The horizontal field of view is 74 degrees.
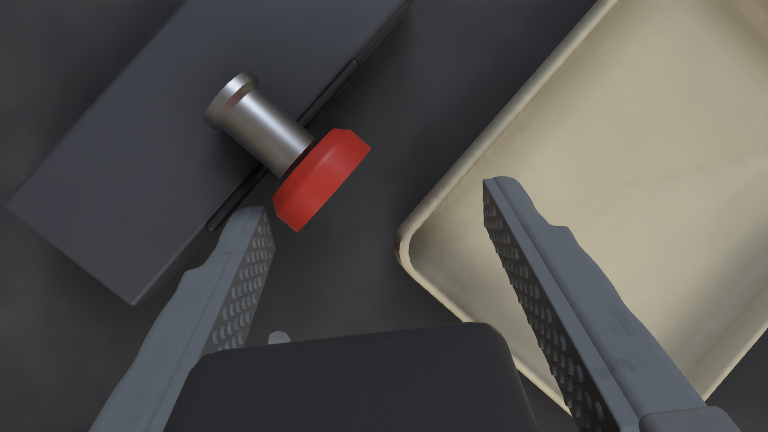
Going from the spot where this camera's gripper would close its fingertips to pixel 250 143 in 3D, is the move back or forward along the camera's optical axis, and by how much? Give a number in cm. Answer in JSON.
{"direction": "back", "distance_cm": 2.4}

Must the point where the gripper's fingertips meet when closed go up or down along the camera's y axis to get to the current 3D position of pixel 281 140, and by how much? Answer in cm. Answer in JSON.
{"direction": "up", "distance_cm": 2.1}

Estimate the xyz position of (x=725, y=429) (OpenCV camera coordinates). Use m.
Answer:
(0.047, 0.029, 0.070)

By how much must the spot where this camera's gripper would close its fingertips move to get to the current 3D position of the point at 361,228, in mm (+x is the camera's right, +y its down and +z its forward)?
(-6, 5, 25)

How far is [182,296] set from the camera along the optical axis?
0.120 m

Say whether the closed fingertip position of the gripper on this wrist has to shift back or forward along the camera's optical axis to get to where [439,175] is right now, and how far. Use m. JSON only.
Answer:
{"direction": "forward", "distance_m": 0.027}

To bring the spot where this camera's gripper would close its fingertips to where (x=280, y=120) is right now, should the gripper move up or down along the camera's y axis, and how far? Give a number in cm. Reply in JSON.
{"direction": "up", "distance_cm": 2.7}

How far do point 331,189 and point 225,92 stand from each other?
0.039 m

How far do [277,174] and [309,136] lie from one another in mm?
15

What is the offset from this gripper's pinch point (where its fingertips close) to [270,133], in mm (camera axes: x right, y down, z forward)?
(-29, -23, -26)

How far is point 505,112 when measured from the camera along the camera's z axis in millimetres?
180

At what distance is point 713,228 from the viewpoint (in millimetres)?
206

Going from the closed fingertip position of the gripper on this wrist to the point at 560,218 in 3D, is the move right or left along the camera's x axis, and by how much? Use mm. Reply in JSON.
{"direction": "right", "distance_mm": 71}

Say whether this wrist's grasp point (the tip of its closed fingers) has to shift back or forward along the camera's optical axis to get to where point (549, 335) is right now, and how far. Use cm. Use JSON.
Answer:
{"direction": "back", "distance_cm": 6.3}

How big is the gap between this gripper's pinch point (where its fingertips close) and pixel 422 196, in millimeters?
33

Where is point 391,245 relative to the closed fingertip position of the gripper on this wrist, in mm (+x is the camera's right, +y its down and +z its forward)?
(5, 12, 27)

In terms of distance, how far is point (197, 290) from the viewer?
0.122 m

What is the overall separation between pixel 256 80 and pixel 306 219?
0.043 m

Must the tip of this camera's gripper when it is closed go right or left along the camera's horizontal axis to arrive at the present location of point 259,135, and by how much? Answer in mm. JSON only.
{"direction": "left", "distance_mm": 32}

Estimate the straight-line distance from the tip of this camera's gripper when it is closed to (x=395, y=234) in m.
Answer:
0.029
